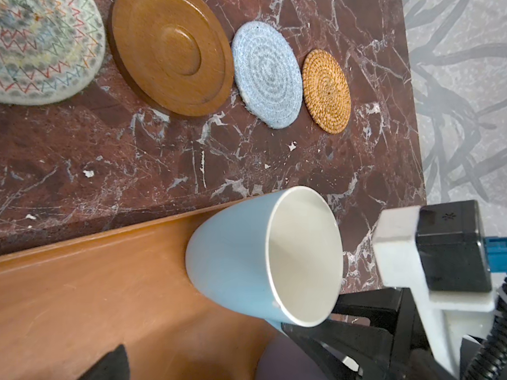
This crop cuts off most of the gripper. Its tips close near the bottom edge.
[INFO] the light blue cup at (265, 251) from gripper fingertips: 8 centimeters
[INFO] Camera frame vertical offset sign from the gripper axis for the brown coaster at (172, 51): Up
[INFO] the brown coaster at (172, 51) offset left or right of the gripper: Left 8 centimeters
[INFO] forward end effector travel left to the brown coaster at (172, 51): 22 centimeters
